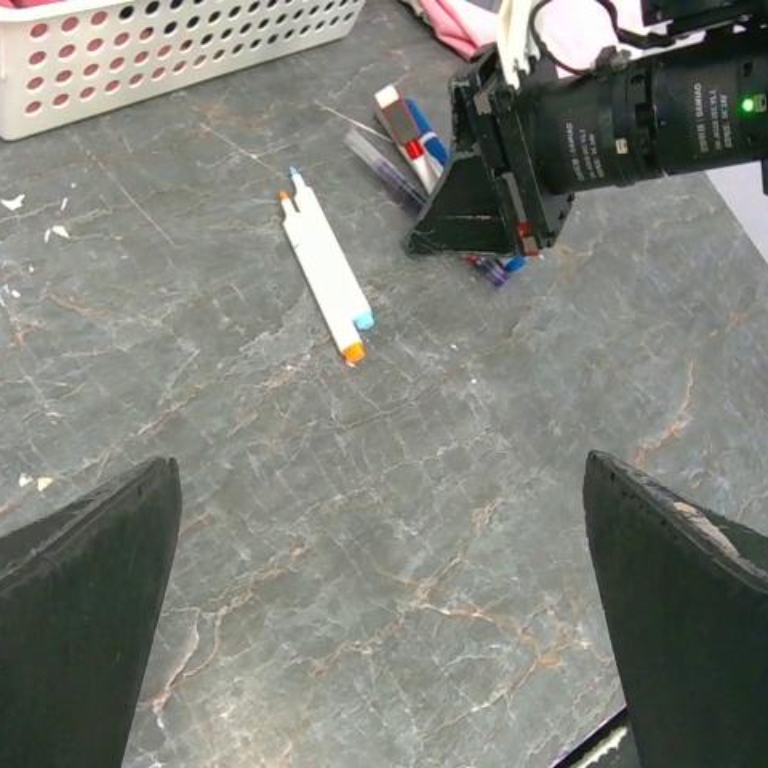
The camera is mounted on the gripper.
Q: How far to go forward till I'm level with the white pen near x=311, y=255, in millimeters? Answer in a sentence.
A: The approach depth from the fingertips to the white pen near x=311, y=255 is about 223 millimeters.
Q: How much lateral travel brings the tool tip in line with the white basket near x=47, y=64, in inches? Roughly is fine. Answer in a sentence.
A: With respect to the gripper tips, the lateral displacement of the white basket near x=47, y=64 is 6 inches to the left.
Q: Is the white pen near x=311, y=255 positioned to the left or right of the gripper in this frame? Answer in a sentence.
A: Horizontally, the white pen near x=311, y=255 is offset from the gripper to the left.
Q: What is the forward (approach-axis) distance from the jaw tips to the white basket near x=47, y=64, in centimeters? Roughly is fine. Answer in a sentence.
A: Along where the gripper points, the separation between its tips and the white basket near x=47, y=64 is 23 centimeters.
